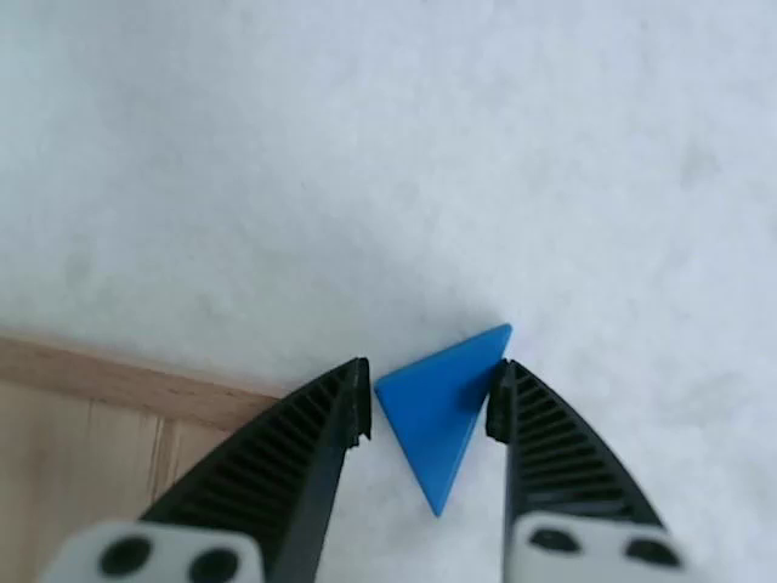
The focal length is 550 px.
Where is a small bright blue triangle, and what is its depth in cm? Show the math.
Position in the image: (432, 397)
Endpoints: (377, 383), (474, 420)
Span in pixels = √((474 − 377)² + (420 − 383)²) = 104 px
Actual span ≈ 2.5 cm
Distance from the camera = focal length × actual span / span in pixels = 550 × 2.5 / 104 = 13.2 cm
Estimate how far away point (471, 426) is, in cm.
13.4
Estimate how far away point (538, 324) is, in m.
0.138
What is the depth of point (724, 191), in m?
0.130
